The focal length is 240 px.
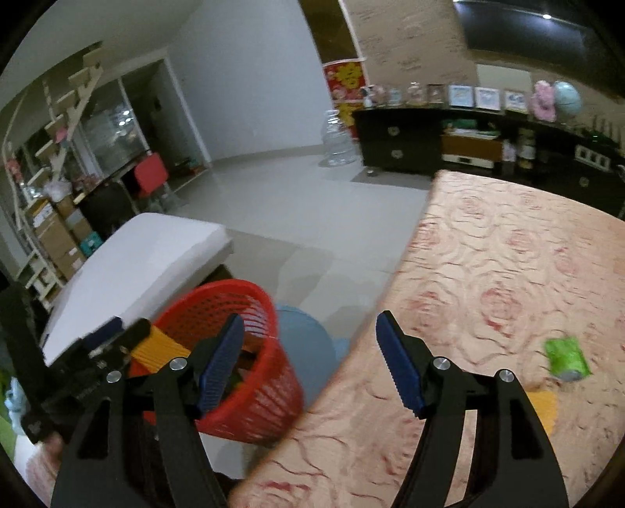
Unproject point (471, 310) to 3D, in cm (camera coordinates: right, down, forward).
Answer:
(19.0, 6.3, 23.4)

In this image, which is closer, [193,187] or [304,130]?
[304,130]

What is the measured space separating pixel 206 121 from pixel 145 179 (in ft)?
4.880

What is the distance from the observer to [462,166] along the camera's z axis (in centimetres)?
106.4

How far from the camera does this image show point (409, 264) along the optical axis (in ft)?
1.043

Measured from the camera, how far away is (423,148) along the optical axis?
1123 mm

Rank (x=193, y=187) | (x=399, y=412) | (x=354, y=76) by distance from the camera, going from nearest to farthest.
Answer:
(x=399, y=412), (x=354, y=76), (x=193, y=187)

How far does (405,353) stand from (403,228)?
101.2 centimetres

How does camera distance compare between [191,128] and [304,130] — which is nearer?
[304,130]

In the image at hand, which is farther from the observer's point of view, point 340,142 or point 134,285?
point 340,142

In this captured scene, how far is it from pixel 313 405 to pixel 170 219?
700mm

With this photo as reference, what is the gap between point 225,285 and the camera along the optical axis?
0.307 m

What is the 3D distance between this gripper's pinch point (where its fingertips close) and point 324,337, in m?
0.291

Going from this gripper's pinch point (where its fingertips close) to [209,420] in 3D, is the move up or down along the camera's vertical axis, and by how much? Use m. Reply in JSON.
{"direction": "down", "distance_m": 0.096}

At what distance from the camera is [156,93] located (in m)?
2.803

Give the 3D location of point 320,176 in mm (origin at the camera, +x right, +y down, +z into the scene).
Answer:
(71, -593, 1696)

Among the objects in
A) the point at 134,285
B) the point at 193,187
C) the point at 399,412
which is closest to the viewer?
the point at 399,412

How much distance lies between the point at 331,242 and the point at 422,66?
4.395 feet

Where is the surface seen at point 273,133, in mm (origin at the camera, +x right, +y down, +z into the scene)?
(-392, -1304, 2286)

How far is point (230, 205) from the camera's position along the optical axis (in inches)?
71.56

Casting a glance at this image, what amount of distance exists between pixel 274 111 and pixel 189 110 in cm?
176.0

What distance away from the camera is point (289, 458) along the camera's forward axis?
0.171 metres

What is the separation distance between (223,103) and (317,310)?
2753mm

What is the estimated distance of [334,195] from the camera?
141.0 centimetres

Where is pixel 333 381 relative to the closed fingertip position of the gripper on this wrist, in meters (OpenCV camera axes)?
(0.022, 0.093, 0.098)

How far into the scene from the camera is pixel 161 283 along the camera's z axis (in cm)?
44.7

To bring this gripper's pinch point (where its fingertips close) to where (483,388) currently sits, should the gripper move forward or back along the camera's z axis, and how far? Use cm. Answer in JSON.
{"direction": "back", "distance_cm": 6.9}
